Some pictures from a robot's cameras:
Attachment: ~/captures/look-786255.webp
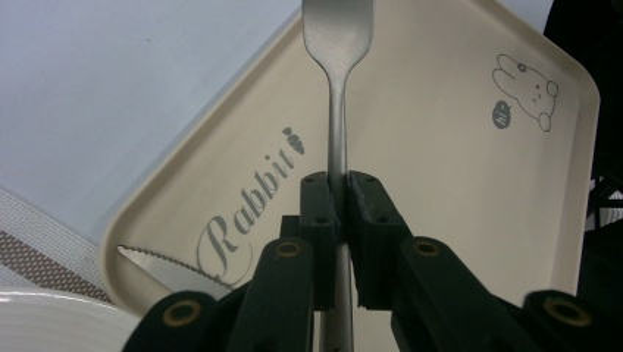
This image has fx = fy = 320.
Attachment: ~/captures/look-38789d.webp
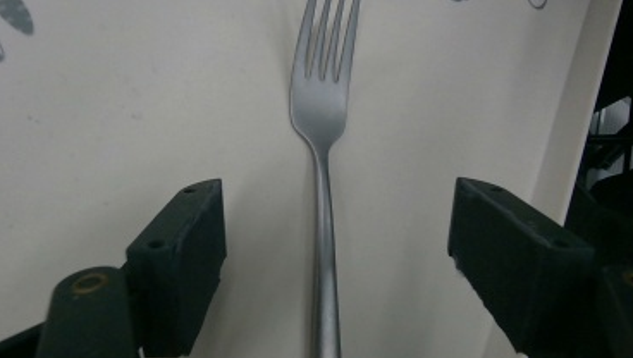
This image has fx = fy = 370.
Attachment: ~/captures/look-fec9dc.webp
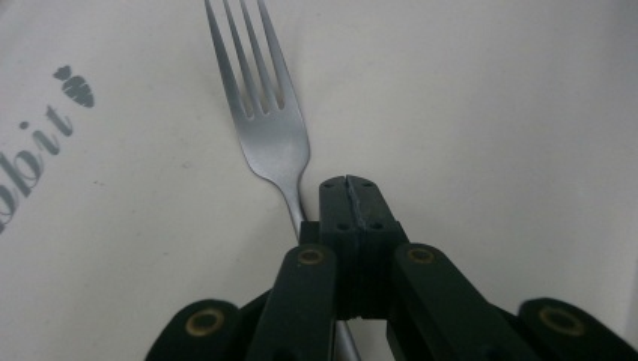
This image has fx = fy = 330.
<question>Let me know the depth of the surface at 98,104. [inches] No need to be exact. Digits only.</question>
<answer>5</answer>
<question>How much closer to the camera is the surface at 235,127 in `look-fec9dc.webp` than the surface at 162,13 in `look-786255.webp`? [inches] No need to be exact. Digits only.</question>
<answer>4</answer>
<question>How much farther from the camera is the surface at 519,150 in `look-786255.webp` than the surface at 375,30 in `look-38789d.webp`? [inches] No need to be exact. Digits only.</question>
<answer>4</answer>
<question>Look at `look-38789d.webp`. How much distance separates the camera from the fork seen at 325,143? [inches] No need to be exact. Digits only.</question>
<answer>6</answer>
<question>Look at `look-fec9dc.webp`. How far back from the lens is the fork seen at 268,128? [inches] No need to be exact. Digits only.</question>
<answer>5</answer>
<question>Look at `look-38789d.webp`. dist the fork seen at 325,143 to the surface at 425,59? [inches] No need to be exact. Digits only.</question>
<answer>3</answer>
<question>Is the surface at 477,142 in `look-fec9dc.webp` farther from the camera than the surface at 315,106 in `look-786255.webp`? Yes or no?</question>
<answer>no</answer>
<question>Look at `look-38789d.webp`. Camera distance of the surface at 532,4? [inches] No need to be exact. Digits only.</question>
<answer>8</answer>
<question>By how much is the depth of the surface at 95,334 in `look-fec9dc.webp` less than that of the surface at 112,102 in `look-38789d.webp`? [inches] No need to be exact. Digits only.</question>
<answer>1</answer>
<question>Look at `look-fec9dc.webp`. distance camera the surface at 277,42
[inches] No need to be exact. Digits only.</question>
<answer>5</answer>
